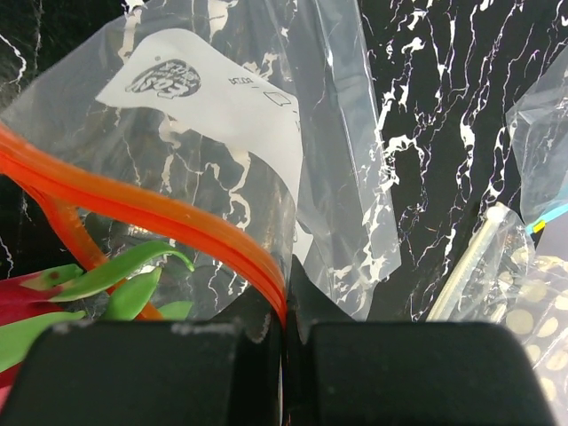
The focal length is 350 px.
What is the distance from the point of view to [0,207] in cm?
19.9

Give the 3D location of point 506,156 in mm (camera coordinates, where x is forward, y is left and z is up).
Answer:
(354, -225, 62)

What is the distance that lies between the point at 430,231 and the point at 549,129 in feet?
0.45

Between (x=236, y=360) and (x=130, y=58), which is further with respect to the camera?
(x=130, y=58)

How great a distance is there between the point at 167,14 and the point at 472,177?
0.30m

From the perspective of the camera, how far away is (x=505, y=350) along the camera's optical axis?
32 millimetres

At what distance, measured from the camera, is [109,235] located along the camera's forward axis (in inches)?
8.70

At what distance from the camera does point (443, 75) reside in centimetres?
29.5

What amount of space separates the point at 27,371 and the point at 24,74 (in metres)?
0.21

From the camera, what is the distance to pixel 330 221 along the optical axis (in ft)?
0.95

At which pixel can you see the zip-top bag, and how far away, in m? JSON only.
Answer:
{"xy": [342, 151], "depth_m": 0.275}

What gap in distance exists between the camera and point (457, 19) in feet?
0.93

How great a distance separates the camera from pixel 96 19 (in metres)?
0.19

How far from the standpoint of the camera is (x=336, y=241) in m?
0.30

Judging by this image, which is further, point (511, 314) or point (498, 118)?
point (511, 314)

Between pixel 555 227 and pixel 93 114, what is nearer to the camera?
pixel 93 114

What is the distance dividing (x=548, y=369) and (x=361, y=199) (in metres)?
0.35

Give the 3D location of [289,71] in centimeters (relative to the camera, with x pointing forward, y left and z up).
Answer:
(24.1, -0.2, 10.1)
